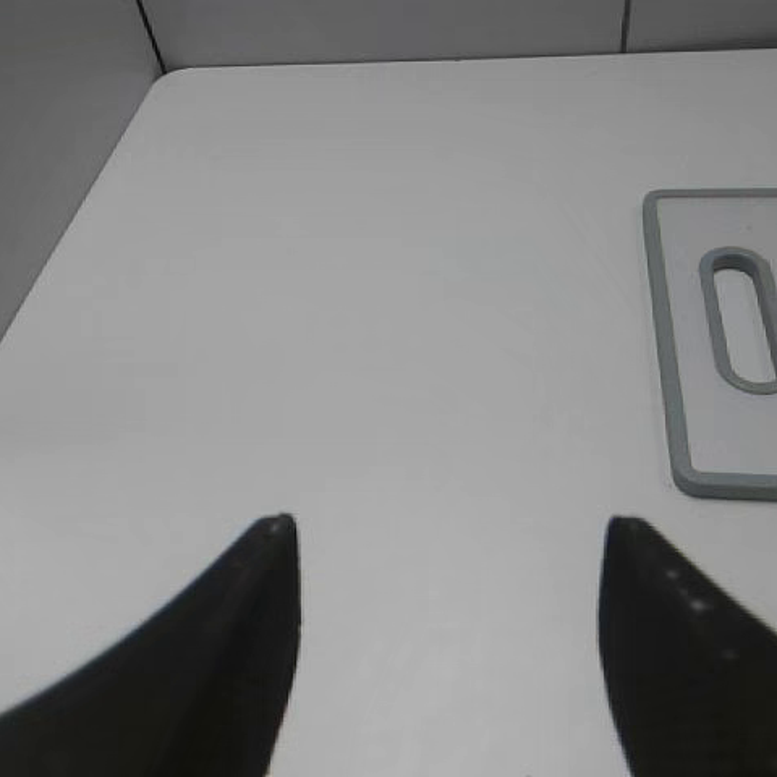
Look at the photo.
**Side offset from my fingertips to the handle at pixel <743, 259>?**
right 18.0 cm

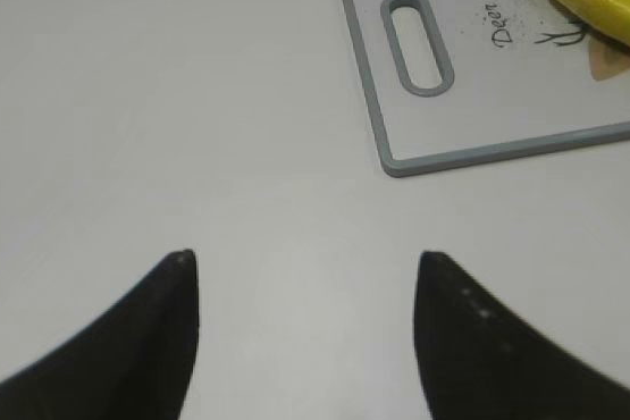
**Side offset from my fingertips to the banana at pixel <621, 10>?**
right 21.8 cm

